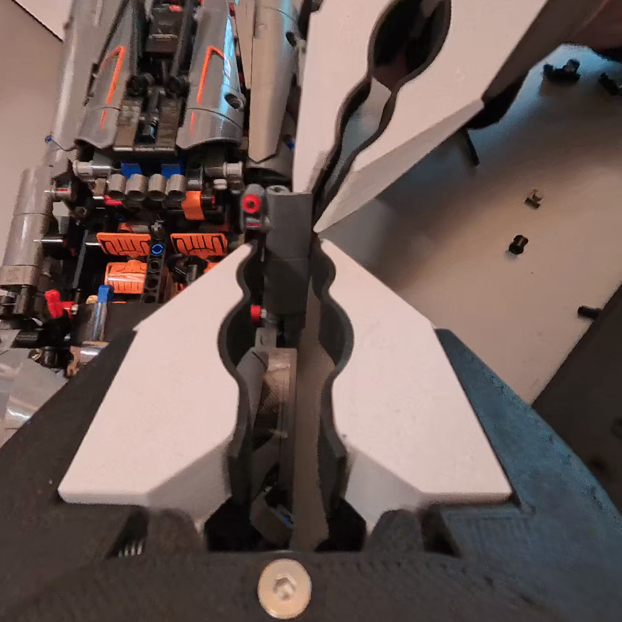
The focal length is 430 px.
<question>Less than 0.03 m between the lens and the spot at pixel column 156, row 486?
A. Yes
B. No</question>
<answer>B.</answer>
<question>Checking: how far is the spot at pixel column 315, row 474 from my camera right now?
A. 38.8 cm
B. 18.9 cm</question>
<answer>B.</answer>
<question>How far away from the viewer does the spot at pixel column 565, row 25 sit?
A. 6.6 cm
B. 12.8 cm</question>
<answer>B.</answer>
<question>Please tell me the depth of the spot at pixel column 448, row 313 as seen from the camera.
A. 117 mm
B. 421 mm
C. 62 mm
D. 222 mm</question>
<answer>D.</answer>
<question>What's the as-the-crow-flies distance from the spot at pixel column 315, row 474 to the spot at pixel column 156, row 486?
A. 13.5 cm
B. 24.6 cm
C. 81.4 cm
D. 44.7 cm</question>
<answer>A.</answer>
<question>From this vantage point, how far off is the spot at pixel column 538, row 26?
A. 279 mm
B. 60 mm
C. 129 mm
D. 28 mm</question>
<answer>C.</answer>
